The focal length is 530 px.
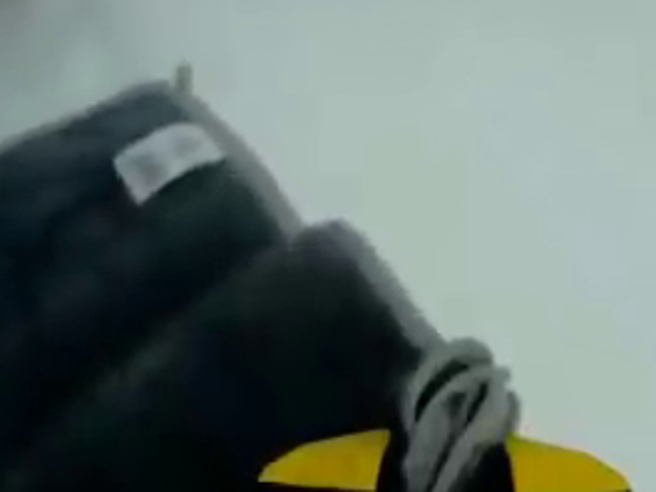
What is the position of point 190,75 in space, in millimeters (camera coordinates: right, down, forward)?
(-98, -113, 342)

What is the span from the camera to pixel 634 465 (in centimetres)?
16.9

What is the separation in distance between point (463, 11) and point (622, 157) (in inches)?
8.06

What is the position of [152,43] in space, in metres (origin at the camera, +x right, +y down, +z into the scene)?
(-0.145, -0.155, 0.382)

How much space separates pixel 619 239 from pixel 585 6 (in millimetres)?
308

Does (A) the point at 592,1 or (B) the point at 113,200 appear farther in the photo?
(A) the point at 592,1

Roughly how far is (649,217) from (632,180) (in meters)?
0.03

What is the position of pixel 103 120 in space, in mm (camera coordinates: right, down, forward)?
(-128, -66, 270)

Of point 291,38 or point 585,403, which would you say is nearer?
point 585,403

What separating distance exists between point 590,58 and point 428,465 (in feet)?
1.23

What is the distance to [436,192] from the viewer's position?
26.8cm

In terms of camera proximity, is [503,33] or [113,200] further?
[503,33]

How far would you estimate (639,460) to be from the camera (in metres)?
0.17

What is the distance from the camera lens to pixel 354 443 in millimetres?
101

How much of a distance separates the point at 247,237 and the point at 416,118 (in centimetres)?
14.6

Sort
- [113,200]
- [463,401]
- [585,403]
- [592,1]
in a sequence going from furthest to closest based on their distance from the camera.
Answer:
[592,1]
[113,200]
[585,403]
[463,401]

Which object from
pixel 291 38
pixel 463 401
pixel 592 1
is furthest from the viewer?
pixel 592 1

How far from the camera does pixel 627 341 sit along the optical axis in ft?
0.68

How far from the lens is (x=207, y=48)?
0.37 meters

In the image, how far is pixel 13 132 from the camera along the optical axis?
317 mm

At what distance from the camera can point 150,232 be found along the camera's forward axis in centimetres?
22.2

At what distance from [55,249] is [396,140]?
193 mm

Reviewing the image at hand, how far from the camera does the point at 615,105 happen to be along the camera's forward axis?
318mm
